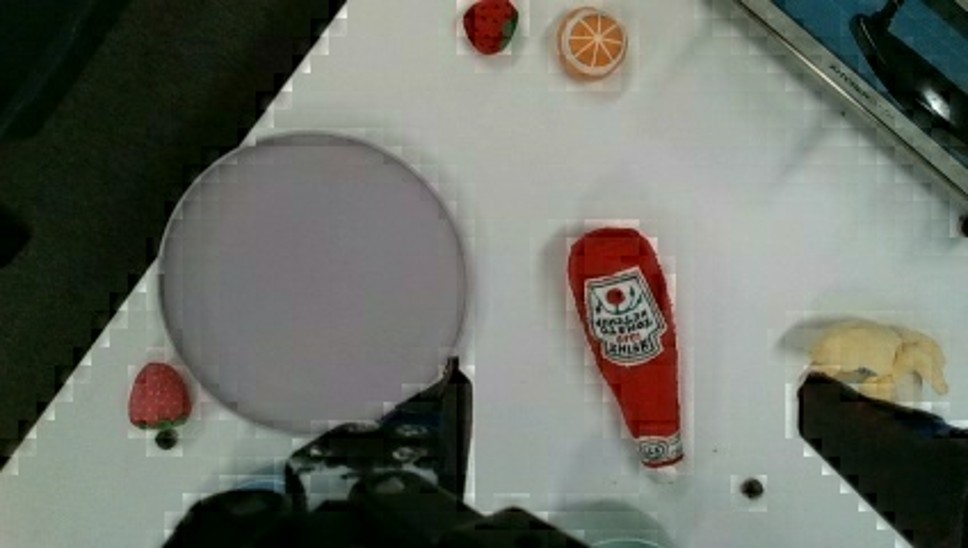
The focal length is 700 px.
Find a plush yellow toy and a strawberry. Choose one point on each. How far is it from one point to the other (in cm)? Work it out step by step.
Plush yellow toy: pixel (873, 352), depth ≈ 49.5 cm
Strawberry: pixel (160, 396), depth ≈ 51.9 cm
Difference across the image ≈ 51.2 cm
Depth difference = 51.9 − 49.5 = 2.4 cm
Total distance = √(difference across the image² + depth difference²) = √(51.2² + 2.4²) = 51.3 cm
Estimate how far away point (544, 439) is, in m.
0.517
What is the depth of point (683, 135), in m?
0.525
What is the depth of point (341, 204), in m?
0.523
